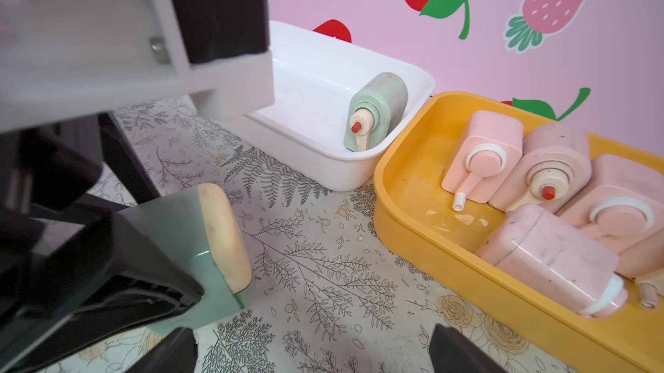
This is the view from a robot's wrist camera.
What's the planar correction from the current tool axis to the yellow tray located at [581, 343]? The alignment correction needed for the yellow tray located at [581, 343] in gripper coordinates is 7.0 inches to the right and 2.5 inches down.
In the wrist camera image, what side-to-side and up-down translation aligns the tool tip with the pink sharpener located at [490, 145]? Shift it 7.0 inches to the right and 0.9 inches up.
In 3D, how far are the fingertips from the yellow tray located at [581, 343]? approx 7.7 inches
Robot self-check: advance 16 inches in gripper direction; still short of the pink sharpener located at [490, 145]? No
